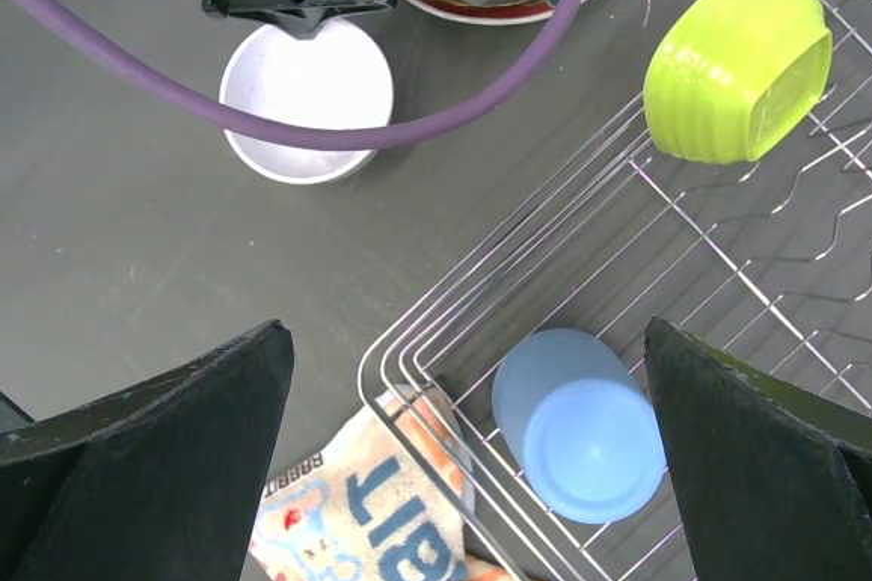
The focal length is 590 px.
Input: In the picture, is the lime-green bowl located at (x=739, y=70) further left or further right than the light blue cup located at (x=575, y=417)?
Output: right
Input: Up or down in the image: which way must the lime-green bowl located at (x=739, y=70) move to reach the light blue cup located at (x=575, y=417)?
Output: down
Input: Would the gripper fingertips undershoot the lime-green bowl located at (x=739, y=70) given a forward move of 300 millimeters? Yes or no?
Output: no
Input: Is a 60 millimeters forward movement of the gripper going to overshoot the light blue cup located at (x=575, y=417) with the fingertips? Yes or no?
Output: yes
